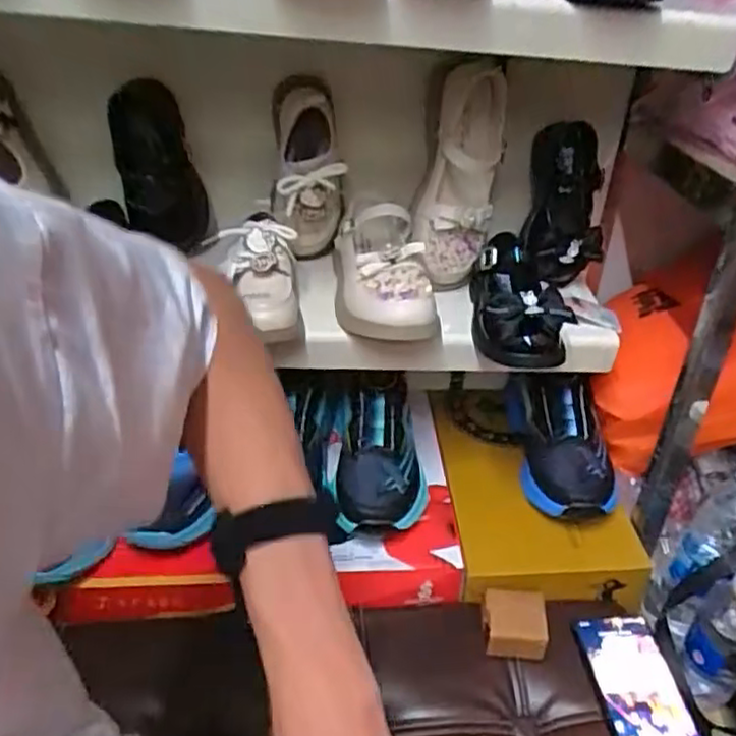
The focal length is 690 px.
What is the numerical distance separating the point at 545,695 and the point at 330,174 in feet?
1.765

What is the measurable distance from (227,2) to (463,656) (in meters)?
0.591

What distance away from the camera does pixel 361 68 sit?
57.1 centimetres

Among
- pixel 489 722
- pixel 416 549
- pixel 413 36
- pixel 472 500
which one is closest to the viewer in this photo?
pixel 413 36

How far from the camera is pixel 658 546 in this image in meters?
0.766

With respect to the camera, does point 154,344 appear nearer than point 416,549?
Yes

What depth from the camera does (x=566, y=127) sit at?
71.7 centimetres

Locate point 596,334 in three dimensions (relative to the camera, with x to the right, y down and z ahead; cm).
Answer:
(23.2, -3.4, 68.7)

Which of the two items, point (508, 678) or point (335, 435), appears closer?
point (508, 678)

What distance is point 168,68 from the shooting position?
617 mm

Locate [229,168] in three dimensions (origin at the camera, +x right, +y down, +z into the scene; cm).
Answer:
(-17.4, -25.2, 87.4)

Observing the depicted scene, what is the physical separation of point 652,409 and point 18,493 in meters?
0.675

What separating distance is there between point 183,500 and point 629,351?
528 millimetres

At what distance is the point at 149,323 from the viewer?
33.1 cm

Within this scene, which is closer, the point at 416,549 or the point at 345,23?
the point at 345,23

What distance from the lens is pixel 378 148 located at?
0.747 meters

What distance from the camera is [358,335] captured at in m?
0.651

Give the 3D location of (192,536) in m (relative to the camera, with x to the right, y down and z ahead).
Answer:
(-0.176, 0.171, 0.708)

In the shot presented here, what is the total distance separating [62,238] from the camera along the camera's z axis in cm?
24.3

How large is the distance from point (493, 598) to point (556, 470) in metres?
0.156

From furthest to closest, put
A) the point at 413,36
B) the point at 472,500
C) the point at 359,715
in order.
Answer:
the point at 472,500, the point at 413,36, the point at 359,715

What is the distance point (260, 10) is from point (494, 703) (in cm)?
60.7

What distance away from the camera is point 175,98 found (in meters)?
0.703
